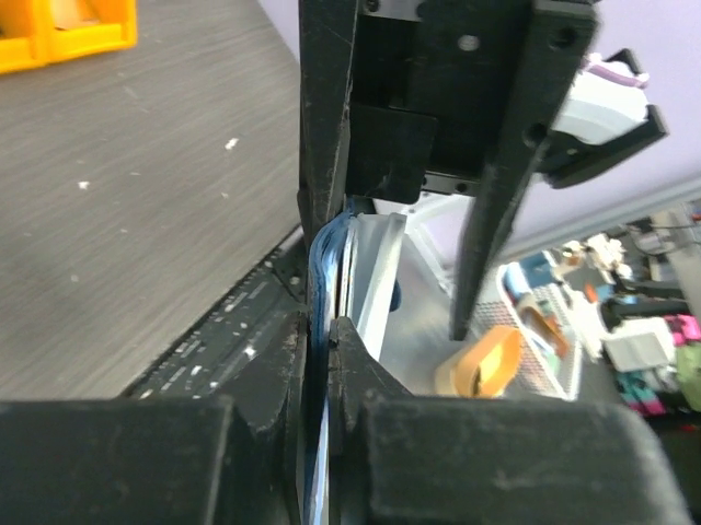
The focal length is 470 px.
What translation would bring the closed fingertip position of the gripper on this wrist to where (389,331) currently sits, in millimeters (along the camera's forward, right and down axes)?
(657, 76, 99)

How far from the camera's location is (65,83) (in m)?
0.507

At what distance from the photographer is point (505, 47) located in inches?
7.09

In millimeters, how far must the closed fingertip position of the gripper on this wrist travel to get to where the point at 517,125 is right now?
103

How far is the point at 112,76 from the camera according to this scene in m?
0.556

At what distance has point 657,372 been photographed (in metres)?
4.283

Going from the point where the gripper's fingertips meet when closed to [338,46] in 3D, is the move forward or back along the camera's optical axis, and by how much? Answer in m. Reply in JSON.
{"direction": "forward", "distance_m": 0.021}

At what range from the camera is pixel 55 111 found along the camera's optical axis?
488 millimetres

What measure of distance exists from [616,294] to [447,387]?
0.827 meters

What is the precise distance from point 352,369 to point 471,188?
6.15 inches

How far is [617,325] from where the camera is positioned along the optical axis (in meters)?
1.448

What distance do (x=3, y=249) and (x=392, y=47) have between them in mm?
404

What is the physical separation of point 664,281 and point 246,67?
3.955ft

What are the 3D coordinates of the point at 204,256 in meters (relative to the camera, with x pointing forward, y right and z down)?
(0.573, -0.180, -0.007)

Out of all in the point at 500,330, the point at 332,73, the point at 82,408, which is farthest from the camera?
the point at 500,330

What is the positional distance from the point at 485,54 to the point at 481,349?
725 mm

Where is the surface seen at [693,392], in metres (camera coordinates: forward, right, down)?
(4.100, 2.873, 1.089)

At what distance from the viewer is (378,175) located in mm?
226

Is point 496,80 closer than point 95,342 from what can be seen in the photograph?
Yes

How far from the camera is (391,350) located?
793mm

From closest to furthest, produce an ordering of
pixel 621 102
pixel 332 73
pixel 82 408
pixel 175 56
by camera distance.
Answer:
1. pixel 82 408
2. pixel 332 73
3. pixel 621 102
4. pixel 175 56

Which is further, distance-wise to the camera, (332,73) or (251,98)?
(251,98)

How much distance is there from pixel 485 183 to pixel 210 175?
1.659 feet

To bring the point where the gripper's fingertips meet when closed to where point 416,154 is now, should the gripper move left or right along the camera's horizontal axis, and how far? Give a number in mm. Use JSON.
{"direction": "right", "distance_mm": 41}

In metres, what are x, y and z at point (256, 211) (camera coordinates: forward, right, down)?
(0.666, -0.133, -0.072)

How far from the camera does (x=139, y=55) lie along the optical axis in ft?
1.962

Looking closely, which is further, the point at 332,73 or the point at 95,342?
the point at 95,342
